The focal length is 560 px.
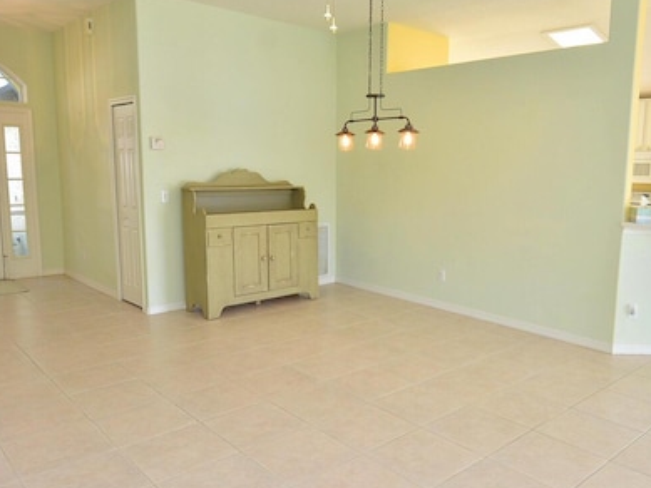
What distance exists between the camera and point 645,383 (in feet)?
11.7

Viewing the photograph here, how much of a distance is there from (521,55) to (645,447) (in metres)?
3.25

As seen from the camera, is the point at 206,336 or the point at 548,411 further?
the point at 206,336

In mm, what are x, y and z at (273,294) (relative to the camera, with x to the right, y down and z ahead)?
(-509, 514, 5687)

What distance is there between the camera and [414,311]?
18.0 feet

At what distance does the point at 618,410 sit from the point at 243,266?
11.4 feet

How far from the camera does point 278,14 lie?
5542mm

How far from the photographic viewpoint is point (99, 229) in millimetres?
6274

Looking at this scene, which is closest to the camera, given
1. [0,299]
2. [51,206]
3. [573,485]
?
[573,485]

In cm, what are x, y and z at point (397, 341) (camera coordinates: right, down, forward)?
(60, 81, 454)

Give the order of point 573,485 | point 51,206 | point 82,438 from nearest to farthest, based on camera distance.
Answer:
point 573,485
point 82,438
point 51,206

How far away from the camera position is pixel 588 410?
10.4 ft

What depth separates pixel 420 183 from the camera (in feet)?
18.5

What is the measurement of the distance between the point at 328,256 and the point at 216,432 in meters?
3.79

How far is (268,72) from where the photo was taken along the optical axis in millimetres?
5890

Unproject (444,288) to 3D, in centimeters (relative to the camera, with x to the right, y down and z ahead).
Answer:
(120, 44, 550)

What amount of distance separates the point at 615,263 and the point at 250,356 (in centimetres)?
288

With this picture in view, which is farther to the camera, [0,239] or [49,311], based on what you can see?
[0,239]

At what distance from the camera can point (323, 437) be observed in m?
2.97

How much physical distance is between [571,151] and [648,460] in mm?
2504

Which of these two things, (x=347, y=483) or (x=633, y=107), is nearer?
(x=347, y=483)

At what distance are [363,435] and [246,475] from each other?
669 mm

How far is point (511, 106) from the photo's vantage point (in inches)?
185
